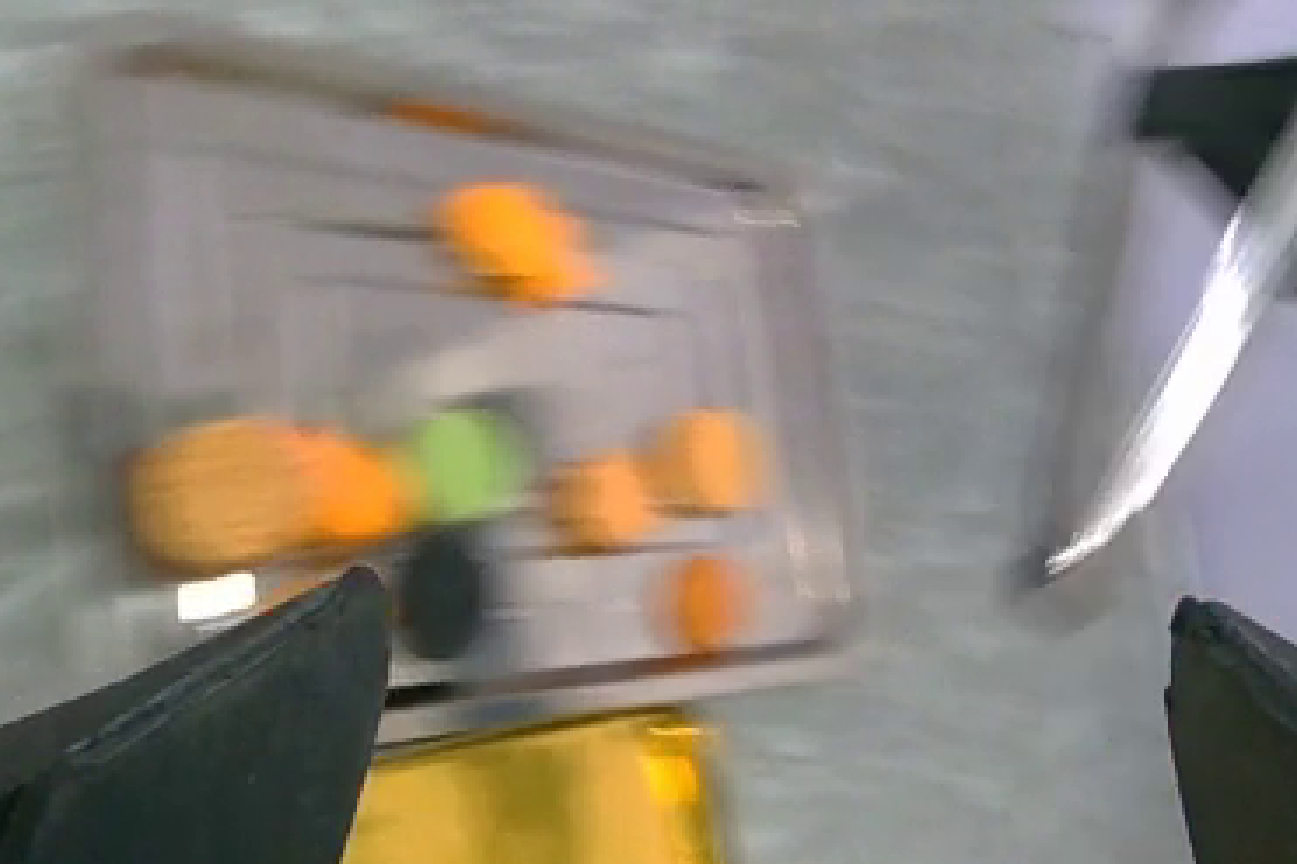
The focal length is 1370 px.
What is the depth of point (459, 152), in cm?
56.5
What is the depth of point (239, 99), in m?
0.499
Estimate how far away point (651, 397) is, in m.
0.611
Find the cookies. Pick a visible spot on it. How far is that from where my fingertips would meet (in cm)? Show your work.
Where the fingertips would meet: at (772, 619), depth ≈ 14.9 cm
Cookies: at (512, 239), depth ≈ 55.6 cm
Ahead = object depth − fingertip depth = 55.6 − 14.9 = 40.7 cm
Right of the fingertips ≈ -12.2 cm
Down from the fingertips ≈ -10.6 cm
Total distance = √(ahead² + right² + down²) = √(40.7² + (-12.2)² + (-10.6)²) = 43.8 cm
